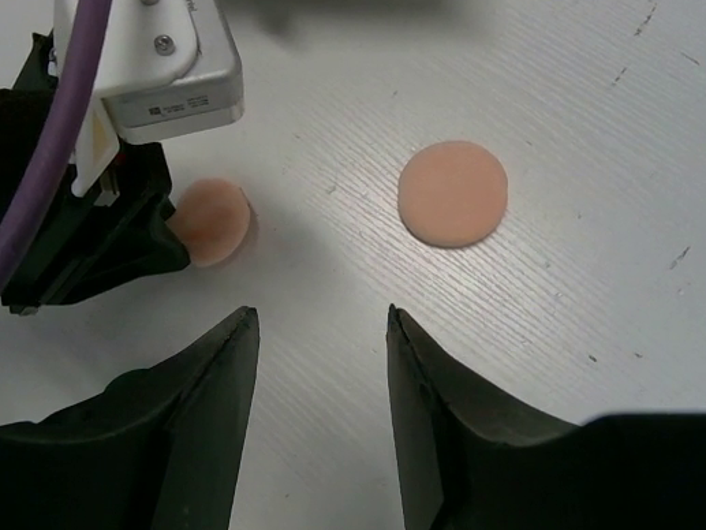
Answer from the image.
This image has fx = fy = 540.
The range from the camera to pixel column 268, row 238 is 30.7 cm.
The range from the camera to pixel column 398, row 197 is 30.0 cm.
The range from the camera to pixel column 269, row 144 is 31.8 cm.
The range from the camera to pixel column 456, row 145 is 29.4 cm.
